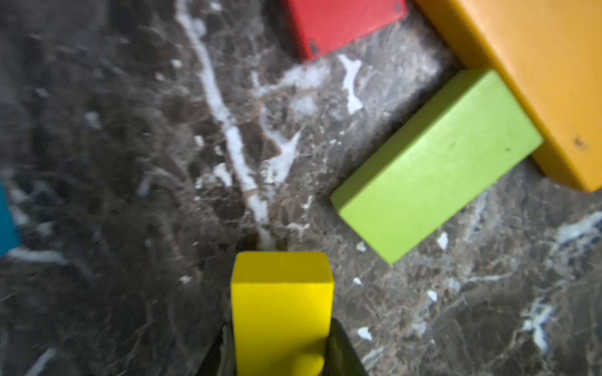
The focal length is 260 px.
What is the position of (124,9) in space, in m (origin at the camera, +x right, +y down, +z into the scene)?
(-0.058, -0.055, 0.079)

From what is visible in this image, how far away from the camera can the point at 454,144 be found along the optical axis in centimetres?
8.8

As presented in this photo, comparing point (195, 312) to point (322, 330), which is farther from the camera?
point (195, 312)

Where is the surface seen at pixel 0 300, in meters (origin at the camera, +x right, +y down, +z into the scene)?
(-0.143, 0.050, 0.110)

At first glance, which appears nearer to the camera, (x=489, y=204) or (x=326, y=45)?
(x=326, y=45)

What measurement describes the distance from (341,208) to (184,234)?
66 millimetres

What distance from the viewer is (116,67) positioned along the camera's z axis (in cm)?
8.4

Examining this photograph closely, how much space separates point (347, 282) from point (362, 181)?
1.94 inches

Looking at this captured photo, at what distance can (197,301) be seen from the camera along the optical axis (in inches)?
4.63

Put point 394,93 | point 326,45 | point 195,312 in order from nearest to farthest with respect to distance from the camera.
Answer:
1. point 326,45
2. point 394,93
3. point 195,312

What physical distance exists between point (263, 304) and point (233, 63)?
7.4cm

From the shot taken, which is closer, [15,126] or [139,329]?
[15,126]

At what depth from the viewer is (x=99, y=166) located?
9.4 centimetres

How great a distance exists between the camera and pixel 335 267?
0.383 ft

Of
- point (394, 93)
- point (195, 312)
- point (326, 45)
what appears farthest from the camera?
point (195, 312)

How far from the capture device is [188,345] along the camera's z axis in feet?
0.413

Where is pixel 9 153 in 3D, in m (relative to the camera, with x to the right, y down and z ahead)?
(-0.113, -0.012, 0.089)

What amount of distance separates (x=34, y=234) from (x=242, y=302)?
0.100 m

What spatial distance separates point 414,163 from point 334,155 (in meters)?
0.027

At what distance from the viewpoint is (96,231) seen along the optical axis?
10.2 cm

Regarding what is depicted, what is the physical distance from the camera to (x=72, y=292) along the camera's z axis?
4.38 inches

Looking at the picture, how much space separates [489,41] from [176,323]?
0.512ft

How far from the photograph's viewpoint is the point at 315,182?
0.103 meters
